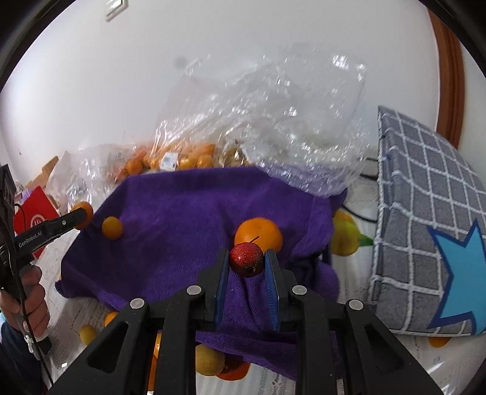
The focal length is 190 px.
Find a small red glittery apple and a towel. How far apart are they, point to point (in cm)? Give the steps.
Small red glittery apple: at (246, 260), depth ≈ 11.0 cm
Towel: at (182, 219), depth ≈ 24.0 cm
Difference in the image plane ≈ 8.7 cm
Depth difference = 24.0 - 11.0 = 13.0 cm
Distance = √(difference in the image plane² + depth difference²) = √(8.7² + 13.0²) = 15.6 cm
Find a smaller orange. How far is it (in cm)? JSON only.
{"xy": [112, 228], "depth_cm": 21.6}
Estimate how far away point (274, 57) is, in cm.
28.2
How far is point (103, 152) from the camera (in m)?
0.327
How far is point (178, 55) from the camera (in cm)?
29.6
